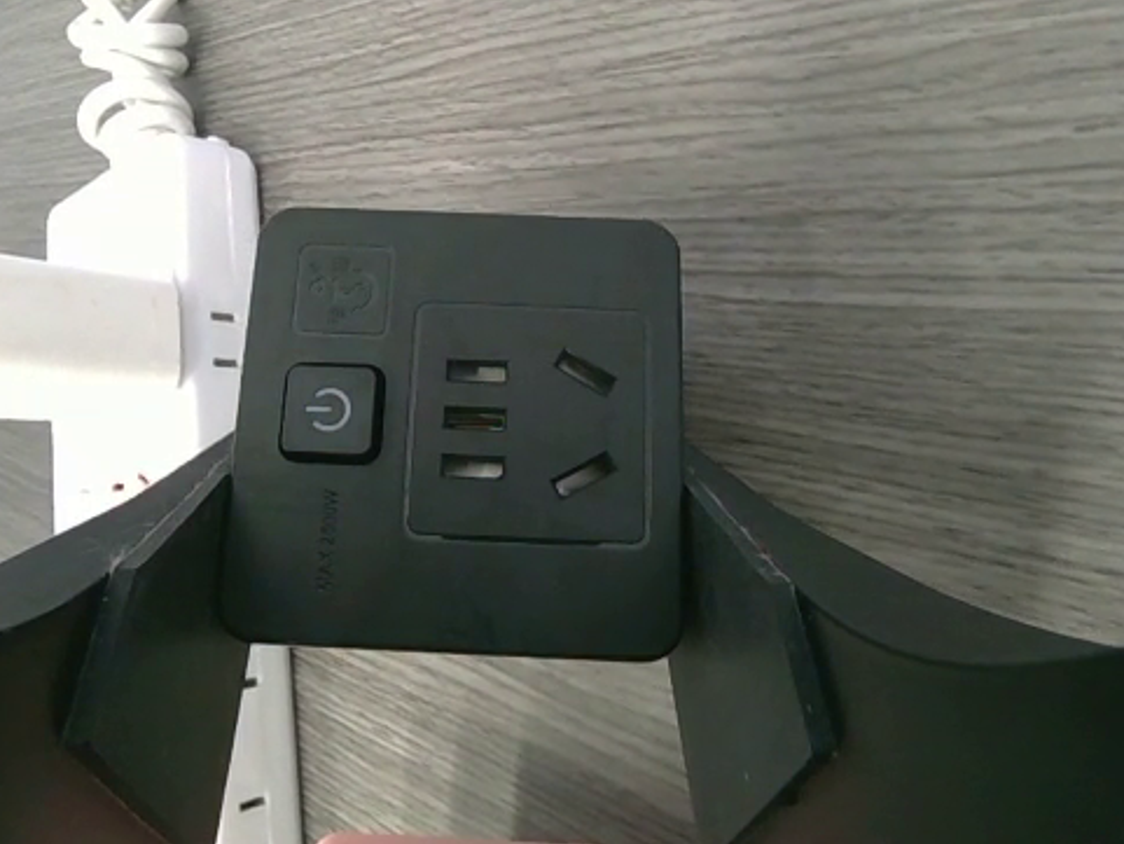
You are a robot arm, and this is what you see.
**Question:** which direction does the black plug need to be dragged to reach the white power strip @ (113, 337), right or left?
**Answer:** left

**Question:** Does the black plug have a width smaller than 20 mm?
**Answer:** No

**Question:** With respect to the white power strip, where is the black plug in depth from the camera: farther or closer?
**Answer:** closer

